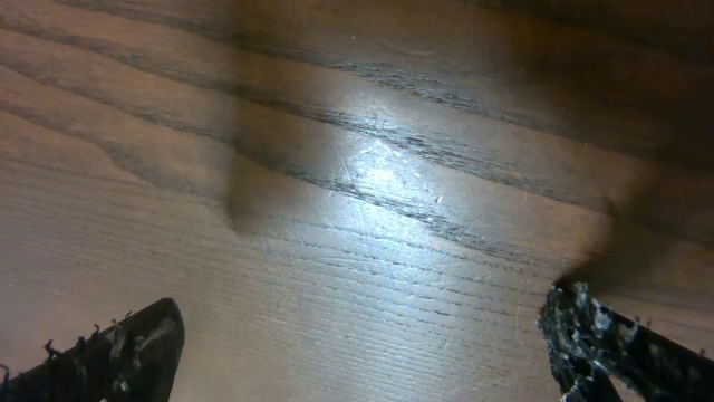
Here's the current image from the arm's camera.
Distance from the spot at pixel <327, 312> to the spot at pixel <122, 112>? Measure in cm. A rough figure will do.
roughly 9 cm
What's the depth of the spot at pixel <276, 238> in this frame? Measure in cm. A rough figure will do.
It's 11 cm away.
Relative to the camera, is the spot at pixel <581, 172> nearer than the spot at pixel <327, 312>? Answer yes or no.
yes
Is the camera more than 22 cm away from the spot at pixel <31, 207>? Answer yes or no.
no
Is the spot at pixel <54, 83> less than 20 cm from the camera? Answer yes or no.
yes
